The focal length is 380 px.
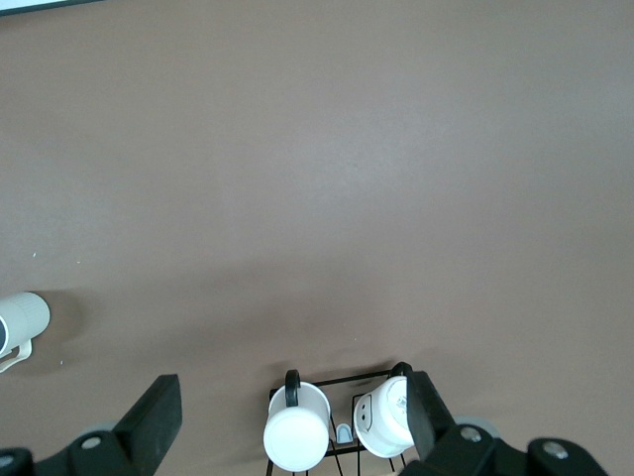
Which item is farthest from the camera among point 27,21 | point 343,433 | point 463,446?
point 27,21

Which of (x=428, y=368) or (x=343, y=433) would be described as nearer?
(x=343, y=433)

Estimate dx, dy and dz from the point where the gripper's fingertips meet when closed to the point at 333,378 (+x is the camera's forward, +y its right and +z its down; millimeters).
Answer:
(491, 34, 177)

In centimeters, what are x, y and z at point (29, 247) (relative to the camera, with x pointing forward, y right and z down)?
(61.8, -47.2, 1.3)

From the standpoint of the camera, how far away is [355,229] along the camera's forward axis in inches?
24.69

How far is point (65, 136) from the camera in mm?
600

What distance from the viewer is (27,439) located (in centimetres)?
65.5

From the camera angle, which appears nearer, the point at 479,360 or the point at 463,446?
the point at 463,446

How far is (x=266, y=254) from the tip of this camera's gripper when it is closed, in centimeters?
47.2

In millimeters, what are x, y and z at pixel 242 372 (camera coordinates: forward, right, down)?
(650, -131, 226)

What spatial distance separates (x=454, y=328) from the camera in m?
0.65

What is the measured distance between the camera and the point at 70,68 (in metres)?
0.59

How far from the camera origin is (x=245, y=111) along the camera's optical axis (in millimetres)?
602

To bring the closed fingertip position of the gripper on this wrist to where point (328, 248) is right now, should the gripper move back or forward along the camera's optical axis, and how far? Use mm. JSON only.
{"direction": "forward", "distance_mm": 466}

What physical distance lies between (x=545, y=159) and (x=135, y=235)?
67.9cm

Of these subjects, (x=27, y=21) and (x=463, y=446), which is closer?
(x=463, y=446)

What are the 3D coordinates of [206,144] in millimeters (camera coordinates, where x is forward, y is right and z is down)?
(606, -179, -151)

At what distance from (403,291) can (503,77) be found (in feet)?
1.24

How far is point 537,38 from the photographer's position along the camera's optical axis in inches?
23.56

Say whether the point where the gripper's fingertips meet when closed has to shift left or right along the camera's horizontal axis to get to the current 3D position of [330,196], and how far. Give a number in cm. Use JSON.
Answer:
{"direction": "right", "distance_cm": 2.8}

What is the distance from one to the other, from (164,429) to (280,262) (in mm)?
497

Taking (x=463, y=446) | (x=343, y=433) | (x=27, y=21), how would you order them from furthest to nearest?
(x=27, y=21) → (x=343, y=433) → (x=463, y=446)

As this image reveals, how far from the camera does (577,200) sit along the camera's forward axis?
0.63 meters

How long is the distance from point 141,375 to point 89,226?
0.26 m

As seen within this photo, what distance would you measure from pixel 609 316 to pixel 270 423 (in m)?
0.59

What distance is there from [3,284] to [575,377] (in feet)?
3.22

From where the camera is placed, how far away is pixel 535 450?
0.312 feet
